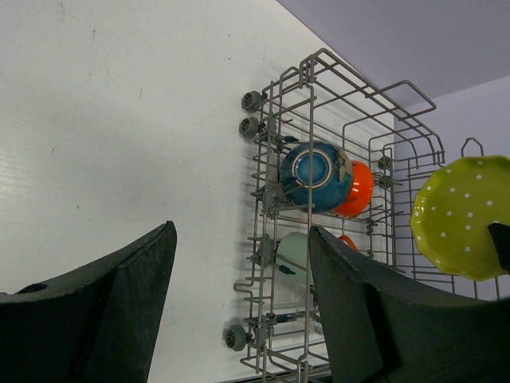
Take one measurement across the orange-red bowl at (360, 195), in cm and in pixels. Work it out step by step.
Real size ≈ 9.9 cm
Opposite edges: (348, 216), (366, 165)
Apparent size = √((366 − 348)² + (216 − 165)²) = 54 px
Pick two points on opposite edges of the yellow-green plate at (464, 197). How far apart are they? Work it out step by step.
Real size ≈ 18.3 cm
Opposite edges: (460, 159), (460, 274)
Apparent size = 274 − 159 = 115 px
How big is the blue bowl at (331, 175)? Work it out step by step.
Real size ≈ 11.3 cm
Opposite edges: (280, 177), (352, 177)
Apparent size = 352 − 280 = 72 px
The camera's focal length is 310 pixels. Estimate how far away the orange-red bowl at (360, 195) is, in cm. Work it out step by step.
Depth = focal length × real size / apparent size = 310 × 9.9 / 54 = 56.8 cm
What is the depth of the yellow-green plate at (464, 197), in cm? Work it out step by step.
Depth = focal length × real size / apparent size = 310 × 18.3 / 115 = 49.3 cm
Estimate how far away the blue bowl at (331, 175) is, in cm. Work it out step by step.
Depth = focal length × real size / apparent size = 310 × 11.3 / 72 = 48.7 cm
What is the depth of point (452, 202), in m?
0.506
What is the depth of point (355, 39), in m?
0.716
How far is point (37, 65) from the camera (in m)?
0.346
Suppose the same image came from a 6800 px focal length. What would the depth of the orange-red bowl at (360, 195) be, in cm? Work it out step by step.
Depth = focal length × real size / apparent size = 6800 × 9.9 / 54 = 1246.7 cm
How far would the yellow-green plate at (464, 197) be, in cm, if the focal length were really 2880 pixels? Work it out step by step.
Depth = focal length × real size / apparent size = 2880 × 18.3 / 115 = 458.3 cm
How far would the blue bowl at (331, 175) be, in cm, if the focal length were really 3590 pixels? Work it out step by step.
Depth = focal length × real size / apparent size = 3590 × 11.3 / 72 = 563.4 cm
